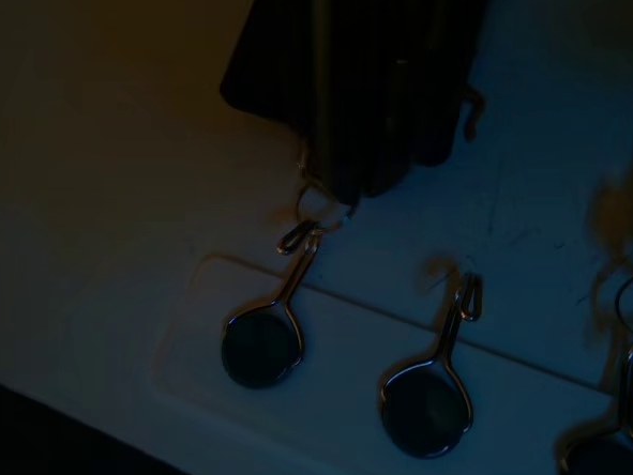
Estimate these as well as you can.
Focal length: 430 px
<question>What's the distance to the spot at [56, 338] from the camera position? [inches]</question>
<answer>About 4.5 in.</answer>
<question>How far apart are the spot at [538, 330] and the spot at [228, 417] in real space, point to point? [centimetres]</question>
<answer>Best guess: 8.0 cm.</answer>
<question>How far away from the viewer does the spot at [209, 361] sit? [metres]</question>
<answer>The camera is 0.109 m from the spot at [209, 361].</answer>
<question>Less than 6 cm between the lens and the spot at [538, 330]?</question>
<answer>no</answer>
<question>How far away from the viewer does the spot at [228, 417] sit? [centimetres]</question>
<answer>It's 10.5 cm away.</answer>
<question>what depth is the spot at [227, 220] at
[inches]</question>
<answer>Estimated at 4.7 in.</answer>
